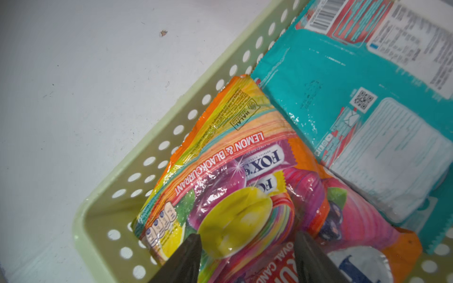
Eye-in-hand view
In standard image coordinates, is the x value of the teal candy bag at [354, 75] less than half the image width?
no
Which vertical line of a 3x3 composition grid lies farther from the teal candy bag at [354, 75]: right or left?
left
Assuming grippers parked at each side edge of the image and the closer one picks things up, will the left gripper pick up the pale green basket at [117, 257]?
yes
